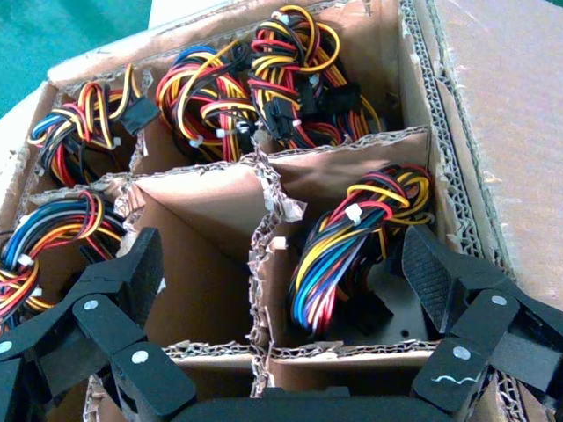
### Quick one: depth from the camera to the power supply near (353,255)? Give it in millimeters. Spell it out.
one hundred fifty-one millimetres

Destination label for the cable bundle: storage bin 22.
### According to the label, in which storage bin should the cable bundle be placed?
Storage bin 22

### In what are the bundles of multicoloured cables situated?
A cardboard box with dividers

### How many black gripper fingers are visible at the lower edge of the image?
Two black gripper fingers are visible.

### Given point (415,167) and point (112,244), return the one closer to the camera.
point (415,167)

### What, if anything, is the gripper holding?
Nothing

